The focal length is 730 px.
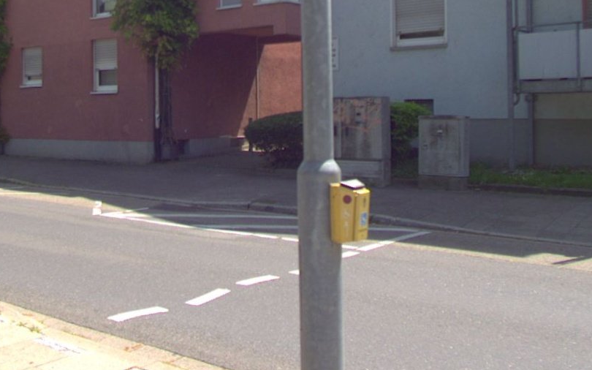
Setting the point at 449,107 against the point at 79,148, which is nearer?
the point at 449,107

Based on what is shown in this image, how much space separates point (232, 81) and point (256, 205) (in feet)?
27.1

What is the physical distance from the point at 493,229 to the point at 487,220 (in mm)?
450

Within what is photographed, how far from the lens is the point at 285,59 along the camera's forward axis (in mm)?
21304

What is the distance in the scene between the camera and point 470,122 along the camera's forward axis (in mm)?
12396

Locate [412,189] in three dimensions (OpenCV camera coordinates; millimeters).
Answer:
(1928, 50, 12892)

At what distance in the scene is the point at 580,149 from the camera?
45.4 feet

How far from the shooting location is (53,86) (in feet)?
60.6

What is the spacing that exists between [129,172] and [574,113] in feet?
29.9

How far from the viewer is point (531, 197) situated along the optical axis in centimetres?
1189

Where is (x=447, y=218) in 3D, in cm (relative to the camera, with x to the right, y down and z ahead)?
(200, 40, 1036)

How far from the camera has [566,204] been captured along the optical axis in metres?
11.3

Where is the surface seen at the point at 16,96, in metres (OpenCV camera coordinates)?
(-7.79, -2.34, 19.37)

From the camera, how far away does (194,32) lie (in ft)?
54.1

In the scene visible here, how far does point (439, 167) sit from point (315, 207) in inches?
98.5

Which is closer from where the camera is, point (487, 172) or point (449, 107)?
point (487, 172)

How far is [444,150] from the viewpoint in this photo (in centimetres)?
1245

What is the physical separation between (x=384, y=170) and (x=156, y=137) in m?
6.02

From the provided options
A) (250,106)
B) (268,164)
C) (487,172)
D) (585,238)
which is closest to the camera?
(585,238)

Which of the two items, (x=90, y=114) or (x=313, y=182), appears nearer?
(x=313, y=182)

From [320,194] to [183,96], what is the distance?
646cm

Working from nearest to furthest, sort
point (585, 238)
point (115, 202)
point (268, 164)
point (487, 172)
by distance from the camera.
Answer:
1. point (585, 238)
2. point (115, 202)
3. point (487, 172)
4. point (268, 164)

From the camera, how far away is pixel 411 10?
15303 millimetres
